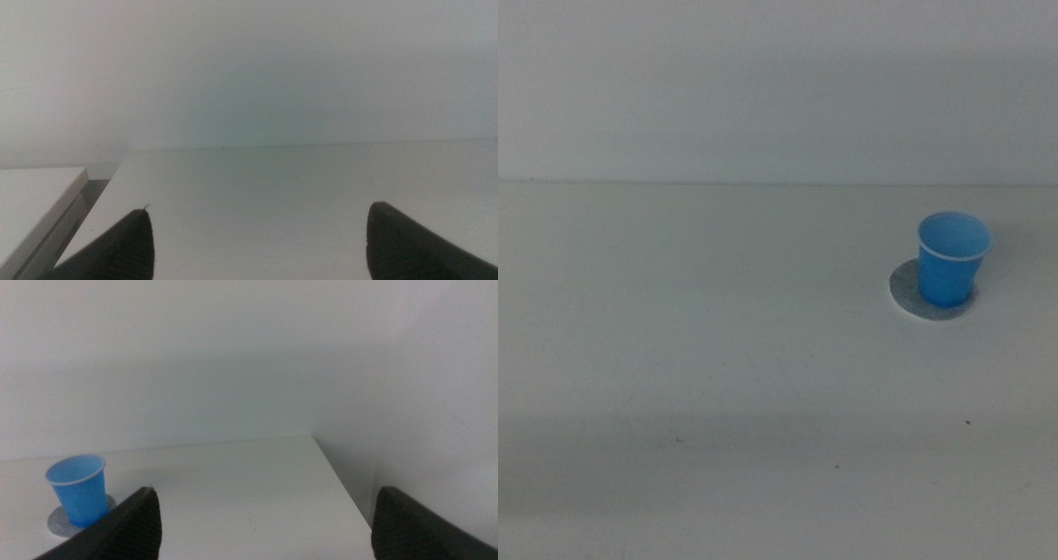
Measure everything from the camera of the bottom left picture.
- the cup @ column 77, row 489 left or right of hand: left
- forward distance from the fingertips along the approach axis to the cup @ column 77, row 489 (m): 0.268
